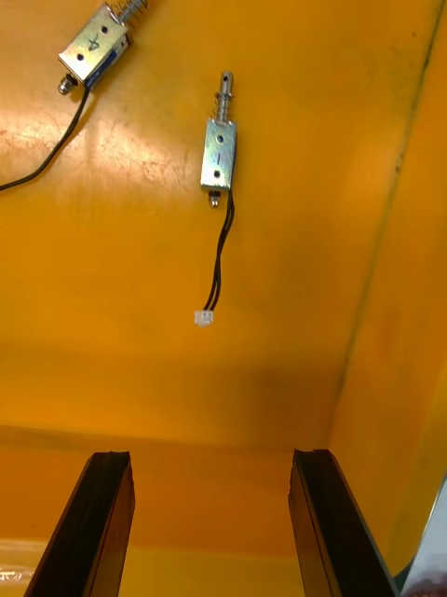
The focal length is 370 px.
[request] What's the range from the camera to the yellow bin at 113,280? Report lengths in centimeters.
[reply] about 19.2 centimeters
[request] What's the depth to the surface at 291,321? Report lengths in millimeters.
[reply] about 203 millimeters
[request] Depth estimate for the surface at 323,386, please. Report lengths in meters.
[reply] about 0.215 meters
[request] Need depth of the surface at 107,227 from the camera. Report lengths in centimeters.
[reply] about 18.5 centimeters
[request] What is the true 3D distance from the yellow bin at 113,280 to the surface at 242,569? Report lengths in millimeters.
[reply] about 150 millimeters
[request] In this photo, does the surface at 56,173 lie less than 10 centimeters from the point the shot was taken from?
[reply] no
